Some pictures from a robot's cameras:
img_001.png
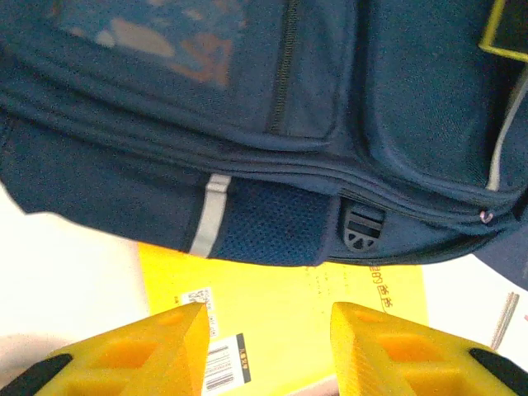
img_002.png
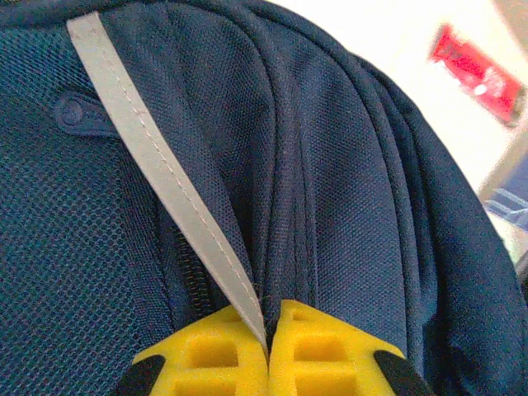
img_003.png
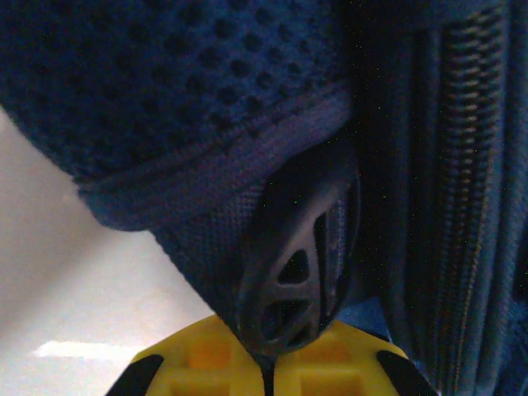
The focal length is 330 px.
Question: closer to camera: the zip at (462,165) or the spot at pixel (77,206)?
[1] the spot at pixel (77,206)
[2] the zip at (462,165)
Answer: [2]

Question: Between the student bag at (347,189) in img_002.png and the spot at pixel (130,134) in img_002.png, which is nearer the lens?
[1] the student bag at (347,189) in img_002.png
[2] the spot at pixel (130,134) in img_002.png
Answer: [2]

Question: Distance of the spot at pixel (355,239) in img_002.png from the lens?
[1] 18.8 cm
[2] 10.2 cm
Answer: [2]

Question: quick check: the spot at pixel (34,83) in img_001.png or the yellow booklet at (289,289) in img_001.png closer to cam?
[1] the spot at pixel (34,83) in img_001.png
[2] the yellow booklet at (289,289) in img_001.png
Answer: [1]

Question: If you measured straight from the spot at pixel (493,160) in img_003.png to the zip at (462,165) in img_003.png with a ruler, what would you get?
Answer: 0.5 cm.

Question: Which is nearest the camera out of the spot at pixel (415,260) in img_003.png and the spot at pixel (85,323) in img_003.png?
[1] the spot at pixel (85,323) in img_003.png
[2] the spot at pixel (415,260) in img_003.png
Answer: [2]

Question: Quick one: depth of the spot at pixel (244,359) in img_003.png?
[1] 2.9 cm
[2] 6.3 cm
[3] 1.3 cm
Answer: [2]

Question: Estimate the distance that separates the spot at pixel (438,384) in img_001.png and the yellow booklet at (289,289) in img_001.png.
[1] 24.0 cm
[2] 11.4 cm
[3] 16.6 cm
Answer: [3]

